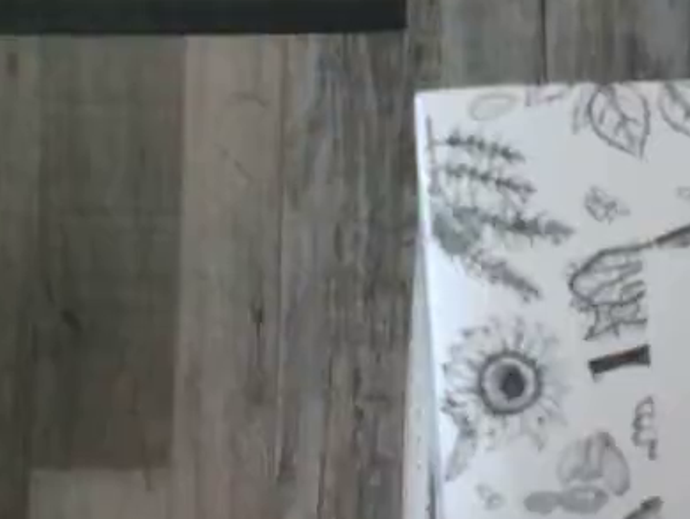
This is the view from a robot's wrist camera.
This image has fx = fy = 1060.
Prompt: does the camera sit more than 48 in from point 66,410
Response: no

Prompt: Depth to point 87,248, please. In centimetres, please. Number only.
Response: 49.8

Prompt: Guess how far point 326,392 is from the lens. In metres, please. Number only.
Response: 0.491

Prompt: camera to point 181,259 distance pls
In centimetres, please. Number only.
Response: 49.6

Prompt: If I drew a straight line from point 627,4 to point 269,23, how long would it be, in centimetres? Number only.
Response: 16.6

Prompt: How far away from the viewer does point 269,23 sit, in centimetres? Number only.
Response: 49.5

